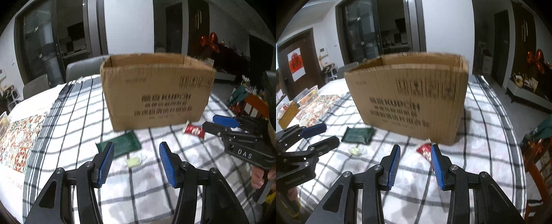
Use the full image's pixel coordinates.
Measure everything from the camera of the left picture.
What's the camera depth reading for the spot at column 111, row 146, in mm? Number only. 110
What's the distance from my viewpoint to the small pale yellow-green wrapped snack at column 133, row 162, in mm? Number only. 187
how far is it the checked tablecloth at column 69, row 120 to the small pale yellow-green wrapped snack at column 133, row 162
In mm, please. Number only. 247
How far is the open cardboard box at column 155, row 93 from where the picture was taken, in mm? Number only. 186
